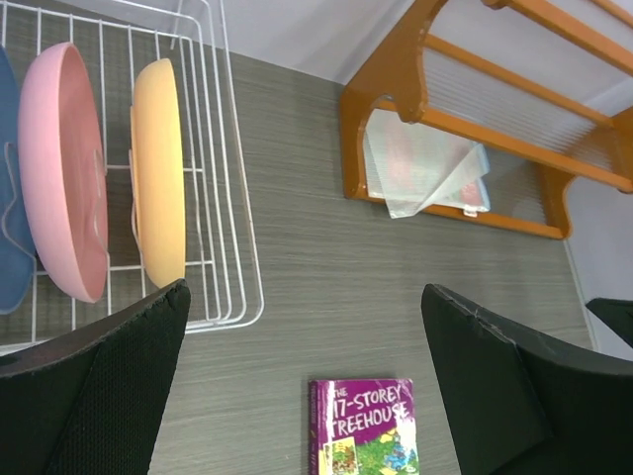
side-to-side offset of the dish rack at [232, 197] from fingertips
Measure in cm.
9.9 cm to the left, roughly.

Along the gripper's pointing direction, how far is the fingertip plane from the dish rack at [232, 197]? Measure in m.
Roughly 0.266 m ahead of the tips.

